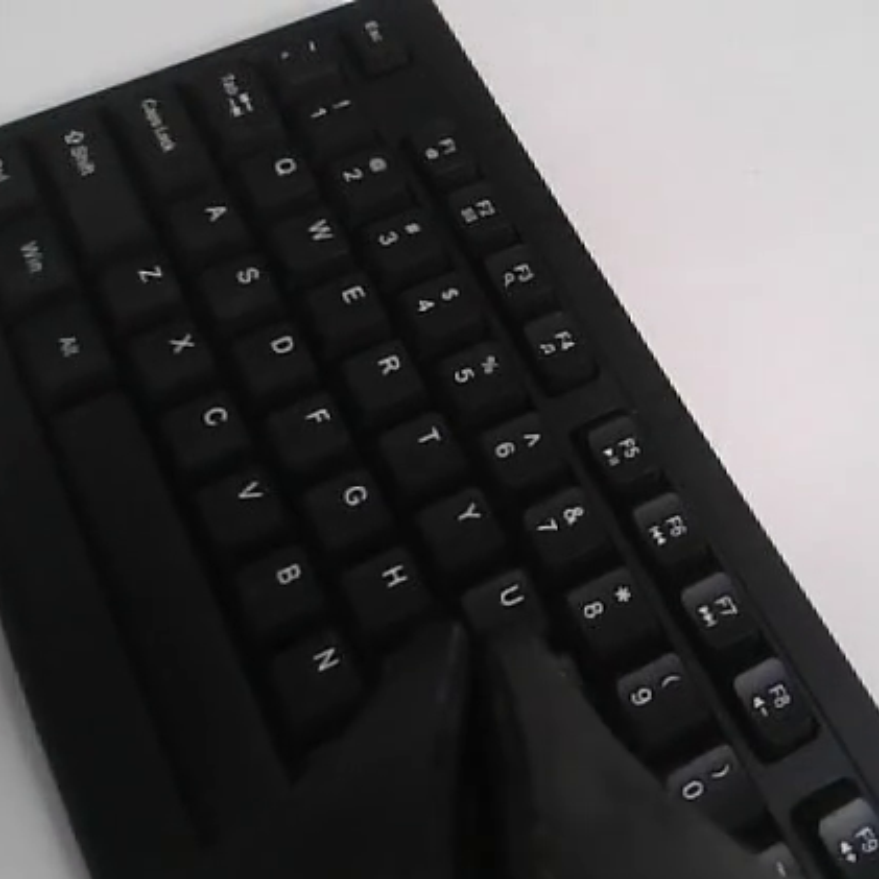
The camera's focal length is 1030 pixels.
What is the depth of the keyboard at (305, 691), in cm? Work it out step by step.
Actual span ~ 14.7 cm
Edge pixels: (78, 835), (704, 441)
Span in pixels = sqrt((704 - 78)**2 + (835 - 441)**2) = 740 px
Distance = focal length * actual span / span in pixels = 1030 * 14.7 / 740 = 20.5 cm
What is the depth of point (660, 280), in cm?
26.5
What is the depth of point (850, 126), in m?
0.287
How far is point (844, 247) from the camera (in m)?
0.272
